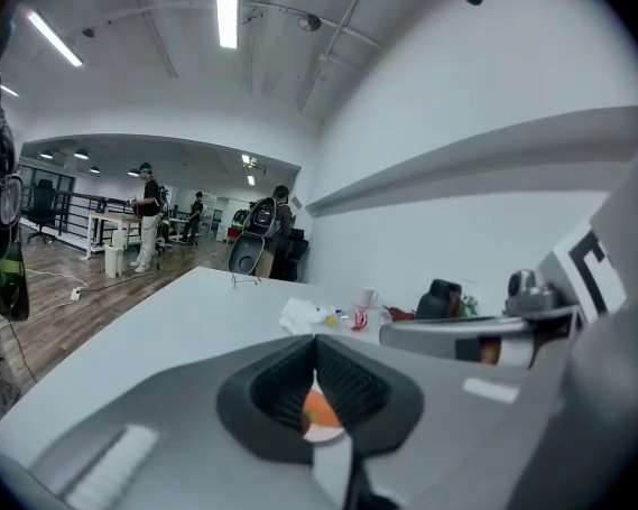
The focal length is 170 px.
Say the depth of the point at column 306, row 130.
2.38 m
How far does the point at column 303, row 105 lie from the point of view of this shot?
2.15 m
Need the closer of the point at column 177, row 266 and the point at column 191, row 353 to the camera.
the point at column 191, row 353
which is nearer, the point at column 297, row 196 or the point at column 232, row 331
the point at column 232, row 331
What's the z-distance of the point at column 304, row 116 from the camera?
2.33 m
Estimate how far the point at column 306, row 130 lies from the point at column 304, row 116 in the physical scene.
0.29 m
